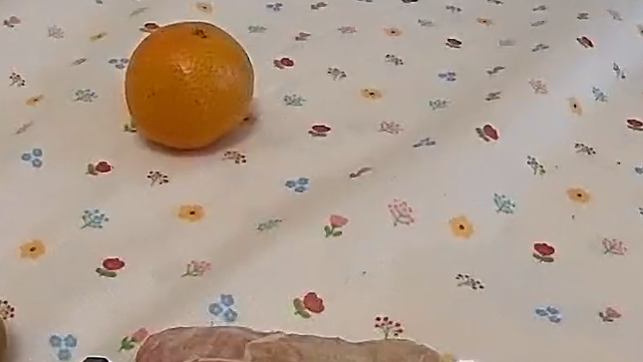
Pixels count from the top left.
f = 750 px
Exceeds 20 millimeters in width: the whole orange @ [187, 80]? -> yep
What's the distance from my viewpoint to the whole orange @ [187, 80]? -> 222 millimeters
